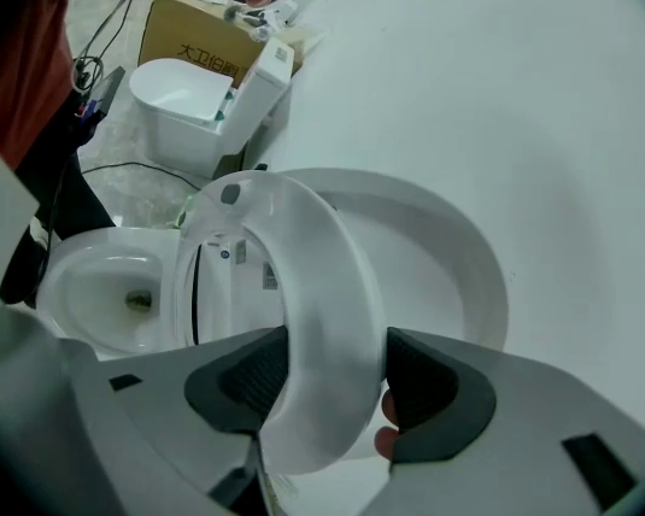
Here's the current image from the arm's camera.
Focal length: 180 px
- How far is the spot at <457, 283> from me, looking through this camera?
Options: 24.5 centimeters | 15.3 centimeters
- 15.3 centimeters
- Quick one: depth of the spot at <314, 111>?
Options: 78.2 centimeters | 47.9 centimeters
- 47.9 centimeters
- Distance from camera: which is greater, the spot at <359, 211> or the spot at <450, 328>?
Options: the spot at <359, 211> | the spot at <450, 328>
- the spot at <359, 211>
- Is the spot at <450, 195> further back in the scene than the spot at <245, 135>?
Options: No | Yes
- No
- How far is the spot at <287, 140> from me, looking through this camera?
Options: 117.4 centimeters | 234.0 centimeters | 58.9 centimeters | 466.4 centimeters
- 58.9 centimeters
